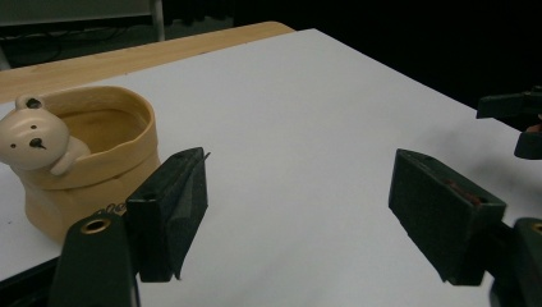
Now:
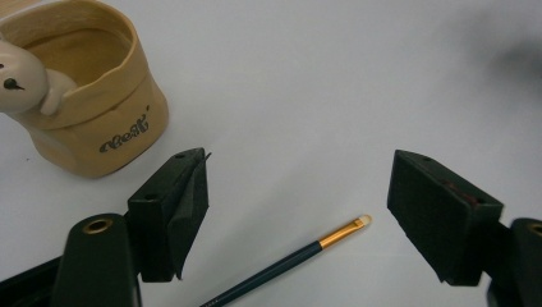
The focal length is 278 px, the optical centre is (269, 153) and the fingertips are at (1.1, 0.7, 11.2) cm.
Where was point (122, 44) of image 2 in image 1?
[138, 124]
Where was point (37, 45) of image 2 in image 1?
[64, 117]
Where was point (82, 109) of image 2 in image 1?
[89, 173]
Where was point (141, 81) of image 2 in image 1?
[148, 155]
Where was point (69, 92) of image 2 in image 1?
[82, 157]
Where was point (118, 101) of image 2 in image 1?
[122, 171]
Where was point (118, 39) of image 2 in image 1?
[136, 120]
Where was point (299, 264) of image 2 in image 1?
out of view
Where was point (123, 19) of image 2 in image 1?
[145, 104]
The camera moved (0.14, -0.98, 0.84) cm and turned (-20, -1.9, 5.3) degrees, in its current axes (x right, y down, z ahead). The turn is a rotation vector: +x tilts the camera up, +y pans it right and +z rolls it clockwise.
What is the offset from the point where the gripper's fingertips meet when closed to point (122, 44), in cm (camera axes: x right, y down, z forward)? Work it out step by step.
In image 1: (138, 124)
Lens distortion: small, but the point shifts too little to triangulate reliably
Depth by eye ≈ 17.3 cm
Right of the camera ≈ -9.3 cm
Down from the camera ≈ -6.9 cm
From the fingertips = (right, down, depth) − fingertips = (-9.3, -6.9, 17.3) − (1.1, 0.7, 11.2) = (-10.4, -7.6, 6.1) cm
Between the fingers? no
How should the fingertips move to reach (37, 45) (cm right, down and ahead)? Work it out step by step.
In image 1: (64, 117)
Lens distortion: small
Without the rotation = (64, 117) rotated by (20, 1.9, -5.3) degrees = (51, 33)
Parallax in x = 51 − 37 = 14 px
Pixels from centre = 51 − 269 = -218 px
Depth = (focal length × move right − pixels from centre × move ahead) ÷ parallax = (278 × 0.14 − (-218) × 0.84) ÷ 14 = (38.92 − (-183.12)) ÷ 14 = 222.04 ÷ 14 = 15.9 cm
Right of the camera = (x − centre x) × depth ÷ focal length = (37 − 269) × 15.9 ÷ 278 = -13.3 cm
Down from the camera = (y − centre y) × depth ÷ focal length = (45 − 153) × 15.9 ÷ 278 = -6.2 cm
From the fingertips = (right, down, depth) − fingertips = (-13.3, -6.2, 15.9) − (1.1, 0.7, 11.2) = (-14.4, -6.9, 4.7) cm
Between the fingers? no
